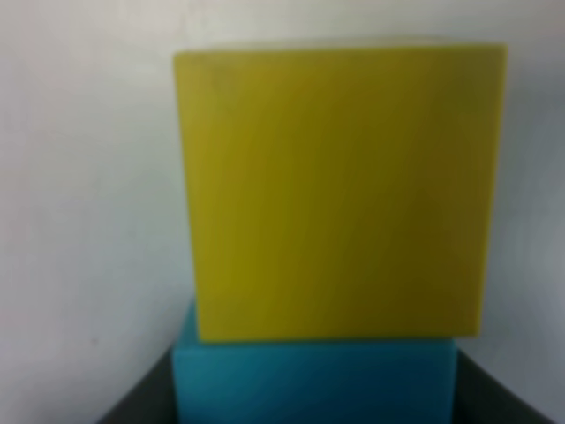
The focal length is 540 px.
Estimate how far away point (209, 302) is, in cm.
8.2
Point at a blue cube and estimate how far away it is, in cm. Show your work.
Pixel: (313, 389)
Opposite edges: (172, 365), (455, 365)
Span in the image = 455 - 172 = 283 px
Real span ≈ 4.5 cm
Distance from the camera = focal length · real span / span in the image = 540 · 4.5 / 283 = 8.6 cm
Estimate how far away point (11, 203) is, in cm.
10.1
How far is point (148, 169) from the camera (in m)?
0.100
